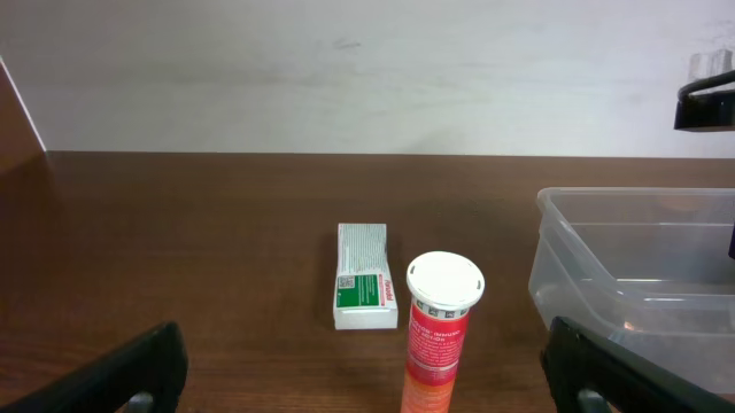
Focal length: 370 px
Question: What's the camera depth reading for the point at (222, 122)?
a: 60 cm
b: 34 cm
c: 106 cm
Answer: a: 60 cm

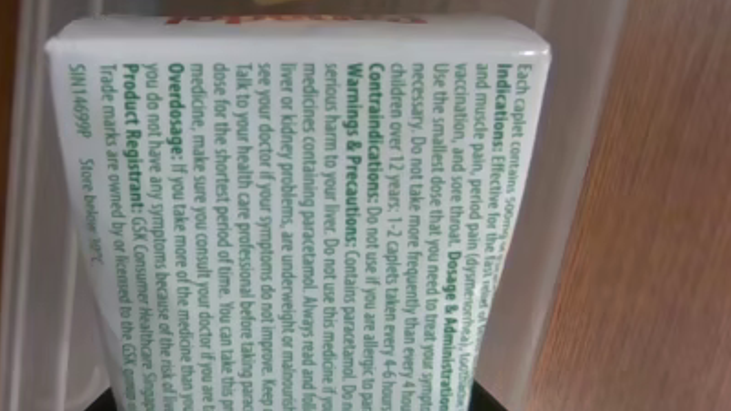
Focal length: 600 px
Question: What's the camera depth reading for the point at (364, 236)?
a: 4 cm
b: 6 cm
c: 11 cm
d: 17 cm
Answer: b: 6 cm

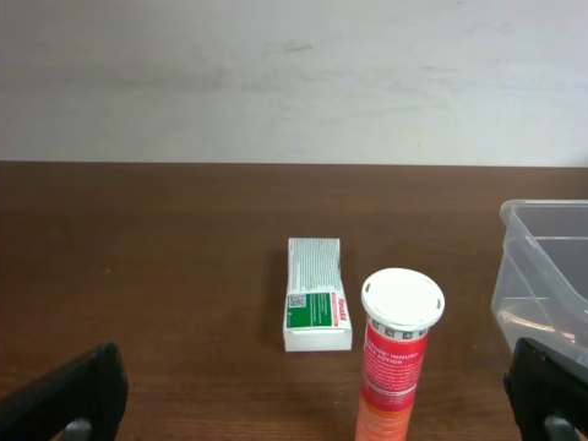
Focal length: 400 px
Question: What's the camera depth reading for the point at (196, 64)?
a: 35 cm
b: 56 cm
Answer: b: 56 cm

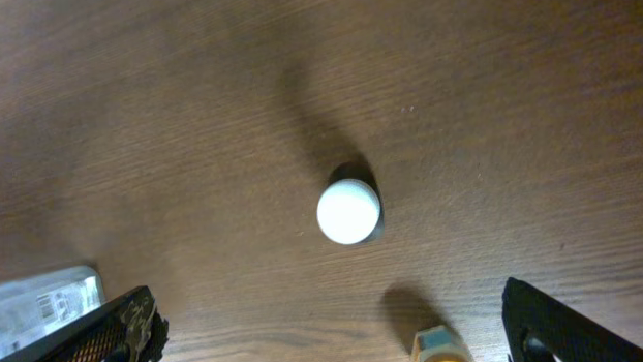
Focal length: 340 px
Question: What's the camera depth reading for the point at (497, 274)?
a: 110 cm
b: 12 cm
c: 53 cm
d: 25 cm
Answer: d: 25 cm

